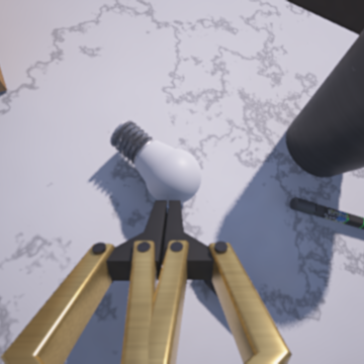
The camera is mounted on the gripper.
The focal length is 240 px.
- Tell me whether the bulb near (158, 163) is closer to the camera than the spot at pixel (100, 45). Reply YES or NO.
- YES
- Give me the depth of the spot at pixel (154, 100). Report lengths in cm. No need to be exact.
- 15 centimetres
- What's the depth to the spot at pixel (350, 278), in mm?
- 132 millimetres
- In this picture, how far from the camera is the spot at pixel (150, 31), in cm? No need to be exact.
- 17 centimetres
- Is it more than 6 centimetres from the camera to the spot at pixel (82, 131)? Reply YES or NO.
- YES
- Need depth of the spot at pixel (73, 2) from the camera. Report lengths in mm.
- 163 millimetres
